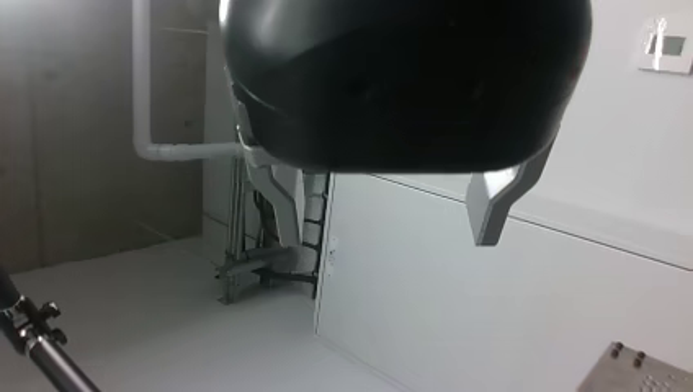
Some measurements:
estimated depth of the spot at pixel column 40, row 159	203.7 centimeters.
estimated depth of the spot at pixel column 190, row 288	214.4 centimeters.
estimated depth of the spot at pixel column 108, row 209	231.0 centimeters.
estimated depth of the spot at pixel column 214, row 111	232.3 centimeters.
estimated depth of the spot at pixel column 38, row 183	206.0 centimeters.
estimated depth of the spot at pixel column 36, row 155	202.6 centimeters.
